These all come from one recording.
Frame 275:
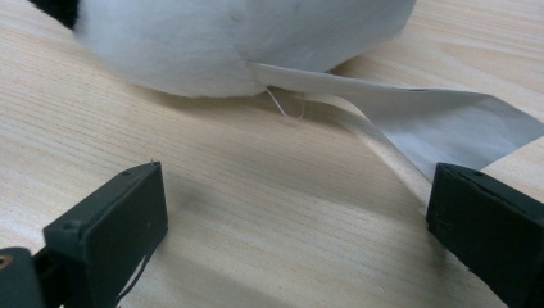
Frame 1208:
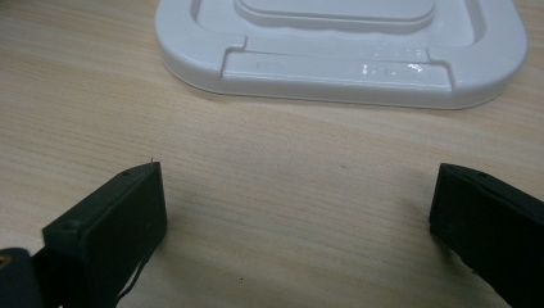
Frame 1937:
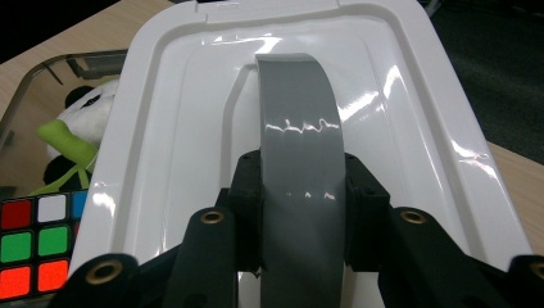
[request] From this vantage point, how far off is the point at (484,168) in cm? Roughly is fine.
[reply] ~10 centimeters.
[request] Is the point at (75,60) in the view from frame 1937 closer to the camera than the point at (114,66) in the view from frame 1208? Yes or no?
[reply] No.
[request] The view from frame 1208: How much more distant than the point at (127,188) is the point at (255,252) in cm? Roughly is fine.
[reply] ~3 centimeters.
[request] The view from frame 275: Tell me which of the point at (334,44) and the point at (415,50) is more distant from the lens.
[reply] The point at (415,50).
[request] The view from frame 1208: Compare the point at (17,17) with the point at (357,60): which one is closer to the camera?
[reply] The point at (357,60).
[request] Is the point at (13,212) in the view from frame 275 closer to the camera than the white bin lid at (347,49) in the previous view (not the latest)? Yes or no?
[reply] Yes.
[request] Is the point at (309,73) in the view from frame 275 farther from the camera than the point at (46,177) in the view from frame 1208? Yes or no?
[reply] No.
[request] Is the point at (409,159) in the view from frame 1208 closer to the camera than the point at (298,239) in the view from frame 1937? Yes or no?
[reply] No.
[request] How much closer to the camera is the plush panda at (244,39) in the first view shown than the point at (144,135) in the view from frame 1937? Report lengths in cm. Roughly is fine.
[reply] 5 centimeters.
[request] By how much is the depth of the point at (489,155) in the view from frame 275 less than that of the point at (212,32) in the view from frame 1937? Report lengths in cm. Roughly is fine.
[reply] 7 centimeters.
